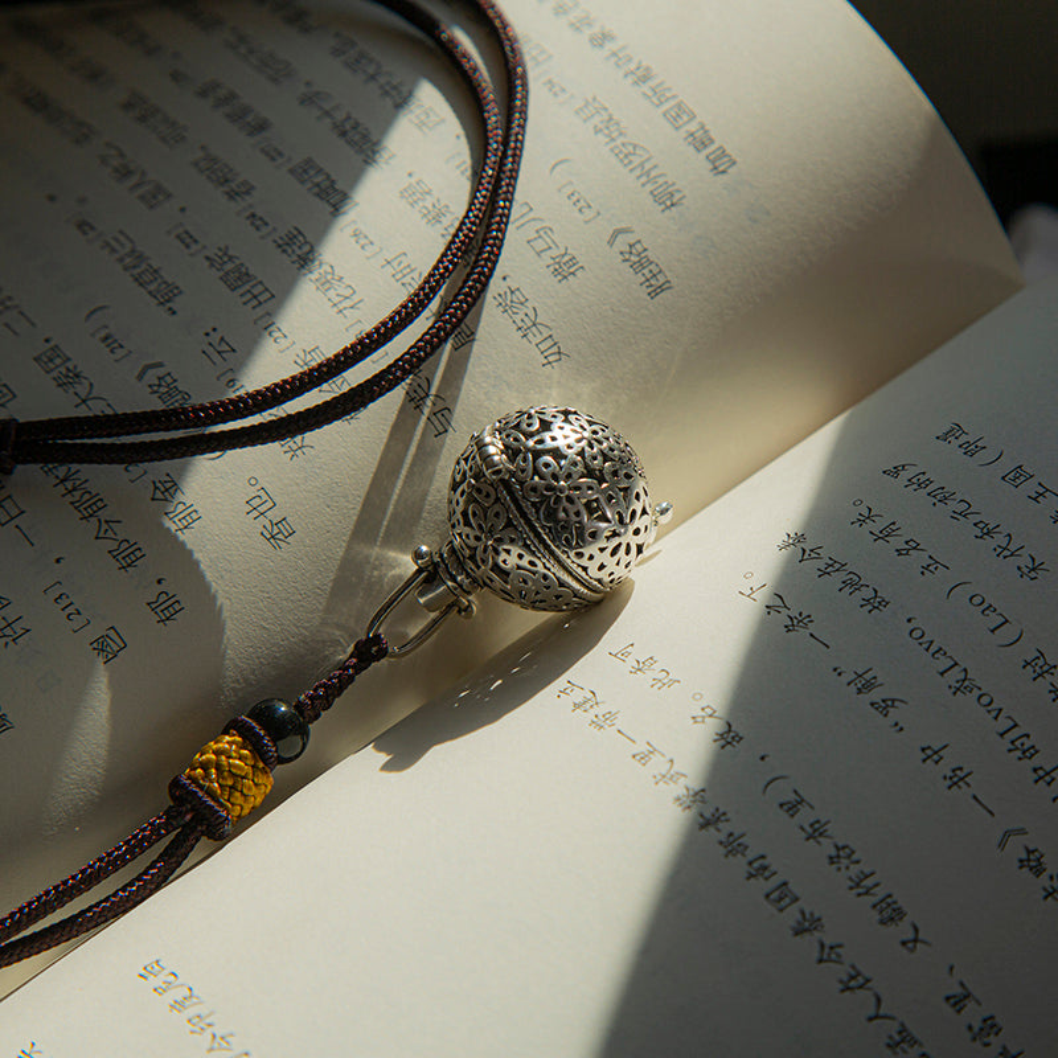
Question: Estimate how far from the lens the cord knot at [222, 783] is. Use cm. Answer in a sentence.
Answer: From where the picture was taken, the cord knot at [222, 783] is about 12.4 cm away.

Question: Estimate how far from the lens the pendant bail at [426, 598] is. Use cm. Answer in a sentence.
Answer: From where the picture was taken, the pendant bail at [426, 598] is about 13.1 cm away.

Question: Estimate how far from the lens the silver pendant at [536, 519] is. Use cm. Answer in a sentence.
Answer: From where the picture was taken, the silver pendant at [536, 519] is about 12.6 cm away.

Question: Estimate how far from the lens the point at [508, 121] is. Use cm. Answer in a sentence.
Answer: From where the picture was taken, the point at [508, 121] is about 14.5 cm away.

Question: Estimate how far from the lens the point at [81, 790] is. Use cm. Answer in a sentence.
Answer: From where the picture was taken, the point at [81, 790] is about 12.5 cm away.

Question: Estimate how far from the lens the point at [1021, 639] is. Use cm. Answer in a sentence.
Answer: From where the picture was taken, the point at [1021, 639] is about 11.9 cm away.

